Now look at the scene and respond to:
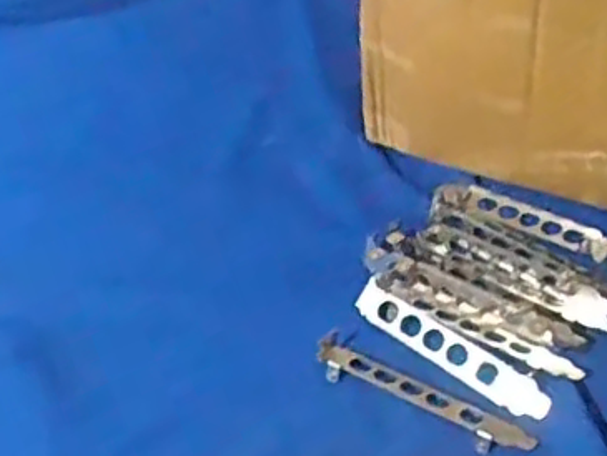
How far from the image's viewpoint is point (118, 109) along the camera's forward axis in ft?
2.271

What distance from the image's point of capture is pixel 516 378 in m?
0.480

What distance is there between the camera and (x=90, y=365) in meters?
0.527

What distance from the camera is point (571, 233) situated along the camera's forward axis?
55.1 centimetres

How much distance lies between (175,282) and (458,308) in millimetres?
171

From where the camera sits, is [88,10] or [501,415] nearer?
[501,415]

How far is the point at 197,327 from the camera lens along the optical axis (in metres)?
0.540

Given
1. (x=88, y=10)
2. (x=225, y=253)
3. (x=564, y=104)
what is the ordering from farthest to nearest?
(x=88, y=10) > (x=225, y=253) > (x=564, y=104)

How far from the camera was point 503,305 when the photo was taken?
1.666 ft

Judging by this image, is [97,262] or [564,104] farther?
[97,262]

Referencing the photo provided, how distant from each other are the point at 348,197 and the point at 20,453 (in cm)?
24.9

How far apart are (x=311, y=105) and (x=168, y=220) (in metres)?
0.137

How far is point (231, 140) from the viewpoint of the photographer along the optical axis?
0.655 metres

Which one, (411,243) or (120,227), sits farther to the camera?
(120,227)

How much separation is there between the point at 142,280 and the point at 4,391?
10.2 cm

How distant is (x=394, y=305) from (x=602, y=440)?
13.4 cm

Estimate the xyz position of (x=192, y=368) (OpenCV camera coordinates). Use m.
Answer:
(-0.061, 0.077, 0.518)

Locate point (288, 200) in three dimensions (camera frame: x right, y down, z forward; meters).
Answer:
(-0.010, -0.018, 0.608)

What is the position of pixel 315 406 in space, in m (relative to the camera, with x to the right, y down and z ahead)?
(0.006, 0.094, 0.490)

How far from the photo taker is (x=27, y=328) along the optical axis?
1.807 ft

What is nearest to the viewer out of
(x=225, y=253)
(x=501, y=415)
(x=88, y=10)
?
(x=501, y=415)

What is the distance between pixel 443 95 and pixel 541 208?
0.093 m

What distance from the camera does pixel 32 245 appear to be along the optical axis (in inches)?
23.66
